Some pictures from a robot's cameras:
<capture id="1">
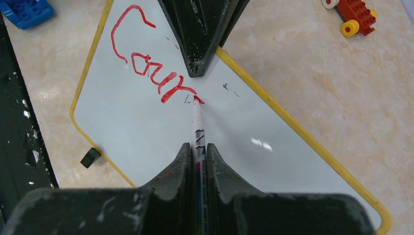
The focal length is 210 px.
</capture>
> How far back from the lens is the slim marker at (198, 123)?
approx. 15.7 cm
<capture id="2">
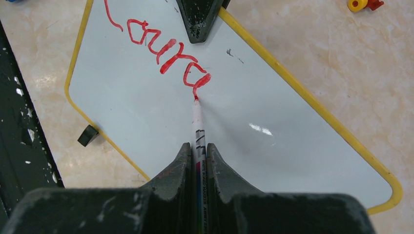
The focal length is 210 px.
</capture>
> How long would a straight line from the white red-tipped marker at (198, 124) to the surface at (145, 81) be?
approx. 8.2 cm
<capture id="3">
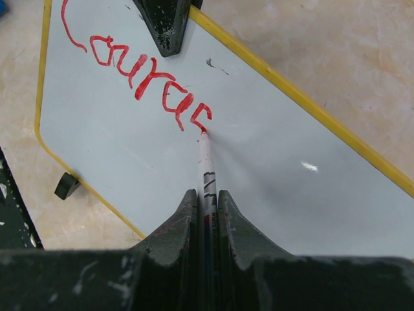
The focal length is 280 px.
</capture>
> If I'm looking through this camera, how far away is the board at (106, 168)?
approx. 26.3 cm
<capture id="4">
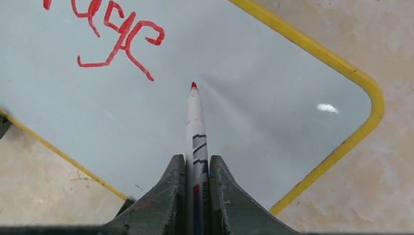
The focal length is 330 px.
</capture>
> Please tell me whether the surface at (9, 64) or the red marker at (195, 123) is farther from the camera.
the surface at (9, 64)
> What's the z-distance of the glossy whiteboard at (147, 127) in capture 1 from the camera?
approx. 22.7 cm
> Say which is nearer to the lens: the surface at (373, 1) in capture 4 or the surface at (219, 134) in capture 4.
the surface at (219, 134) in capture 4
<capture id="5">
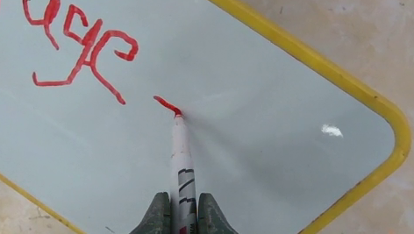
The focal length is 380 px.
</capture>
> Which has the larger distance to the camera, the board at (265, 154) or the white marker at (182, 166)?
the board
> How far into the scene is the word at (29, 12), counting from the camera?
approx. 19.3 cm
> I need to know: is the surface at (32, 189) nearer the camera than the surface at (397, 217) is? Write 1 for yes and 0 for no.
1
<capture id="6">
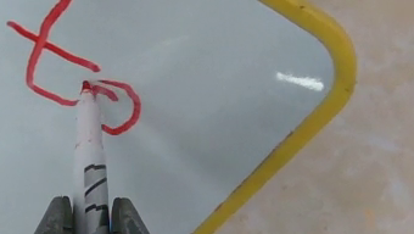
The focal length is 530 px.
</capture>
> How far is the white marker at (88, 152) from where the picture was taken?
approx. 15.1 cm
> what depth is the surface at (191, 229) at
approx. 21.3 cm
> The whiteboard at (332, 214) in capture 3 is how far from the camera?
approx. 16.7 cm
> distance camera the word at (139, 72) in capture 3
approx. 19.3 cm
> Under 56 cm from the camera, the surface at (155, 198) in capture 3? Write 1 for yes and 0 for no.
1
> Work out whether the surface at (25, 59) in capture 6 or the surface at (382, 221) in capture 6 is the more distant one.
the surface at (382, 221) in capture 6
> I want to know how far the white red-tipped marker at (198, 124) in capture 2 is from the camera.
approx. 15.7 cm
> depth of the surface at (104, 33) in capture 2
approx. 19.9 cm
